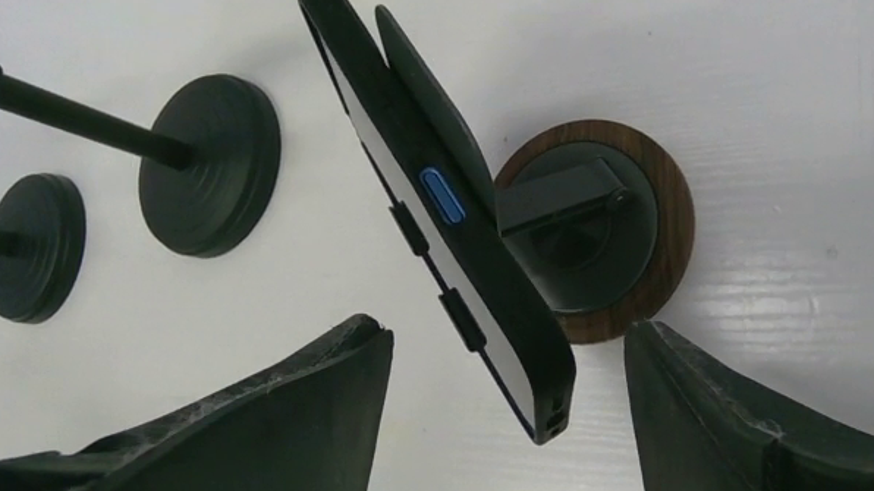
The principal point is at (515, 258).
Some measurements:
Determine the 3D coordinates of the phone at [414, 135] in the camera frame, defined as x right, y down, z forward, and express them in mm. -26, -32, 164
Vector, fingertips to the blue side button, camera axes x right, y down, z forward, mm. -15, -33, 5
